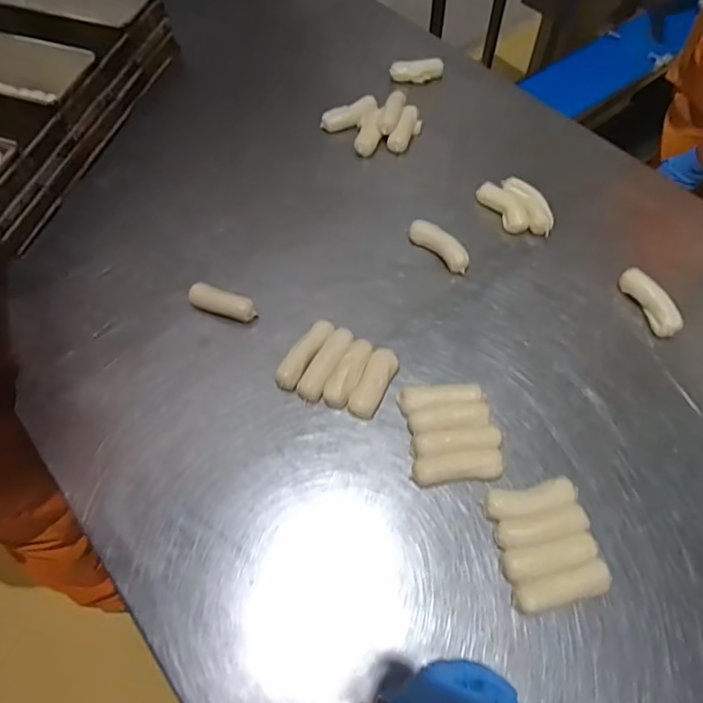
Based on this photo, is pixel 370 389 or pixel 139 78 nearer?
pixel 370 389

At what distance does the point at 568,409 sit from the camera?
715 millimetres

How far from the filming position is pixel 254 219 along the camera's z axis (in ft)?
2.858

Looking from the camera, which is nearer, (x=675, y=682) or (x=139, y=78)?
(x=675, y=682)

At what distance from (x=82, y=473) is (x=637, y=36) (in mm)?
1506

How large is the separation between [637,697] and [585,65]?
1.291 m

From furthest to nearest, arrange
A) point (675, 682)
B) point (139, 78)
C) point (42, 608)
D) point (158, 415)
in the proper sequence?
point (42, 608), point (139, 78), point (158, 415), point (675, 682)

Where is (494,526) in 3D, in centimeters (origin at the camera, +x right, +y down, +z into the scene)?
(17.2, 21.0, 62.3)

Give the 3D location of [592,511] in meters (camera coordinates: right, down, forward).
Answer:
(0.301, 0.200, 0.648)

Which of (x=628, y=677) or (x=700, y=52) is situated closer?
(x=628, y=677)

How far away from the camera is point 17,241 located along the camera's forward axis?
86.5 cm

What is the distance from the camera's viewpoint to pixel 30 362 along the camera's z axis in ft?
2.543

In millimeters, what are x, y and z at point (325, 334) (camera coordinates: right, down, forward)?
(-36, -24, 732)

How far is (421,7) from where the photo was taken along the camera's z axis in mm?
1888

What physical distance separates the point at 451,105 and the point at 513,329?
19.65 inches

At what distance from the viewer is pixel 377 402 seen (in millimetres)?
701

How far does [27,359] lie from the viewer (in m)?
0.777

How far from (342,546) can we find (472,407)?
0.238 m

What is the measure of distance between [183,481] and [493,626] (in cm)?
41.0

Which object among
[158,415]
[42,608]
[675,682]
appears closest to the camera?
[675,682]

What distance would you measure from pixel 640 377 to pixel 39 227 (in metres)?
0.994

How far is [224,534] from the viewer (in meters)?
0.634

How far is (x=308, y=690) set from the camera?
57.0 centimetres
